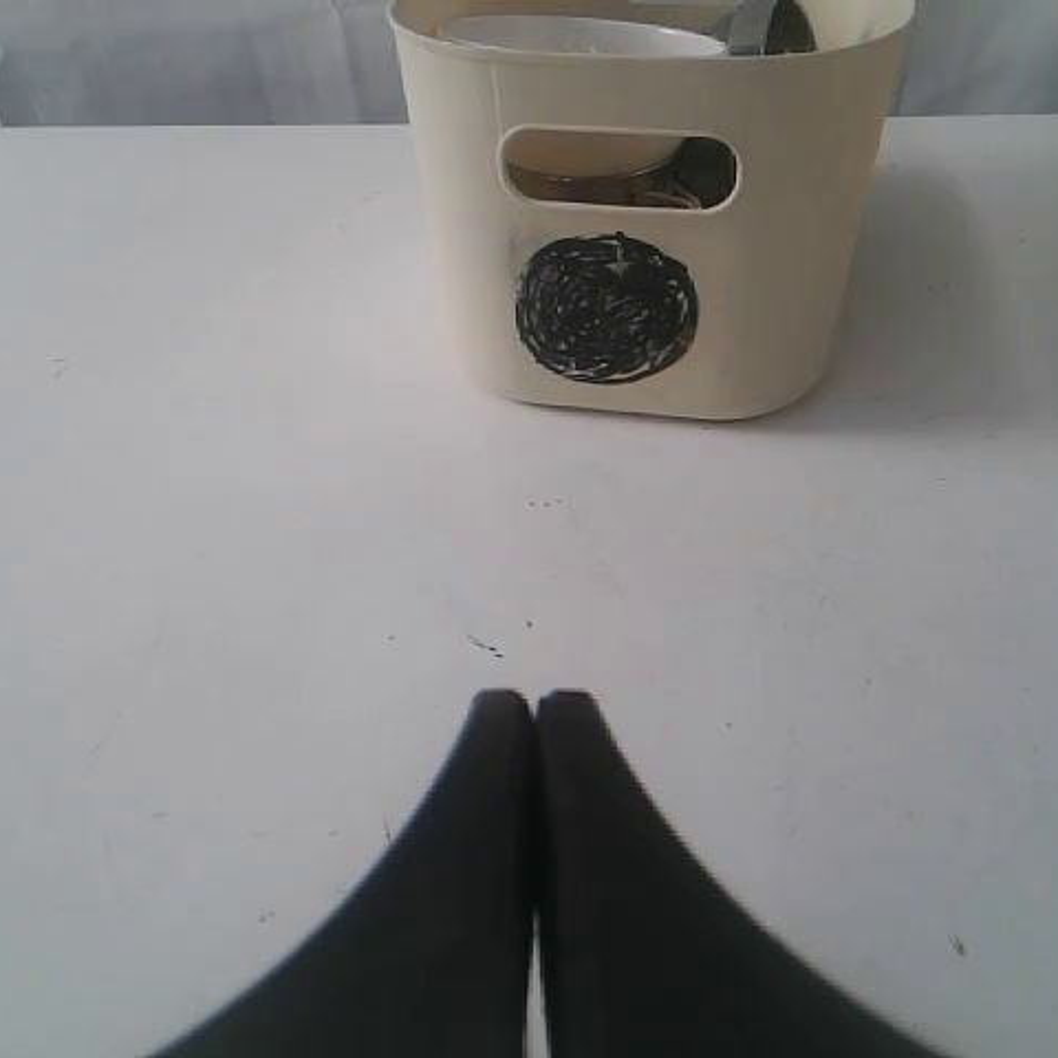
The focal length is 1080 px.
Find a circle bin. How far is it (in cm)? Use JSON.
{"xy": [691, 314], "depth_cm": 38.5}
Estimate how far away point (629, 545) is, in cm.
36.8
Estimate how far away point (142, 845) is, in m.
0.285
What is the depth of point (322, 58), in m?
0.739
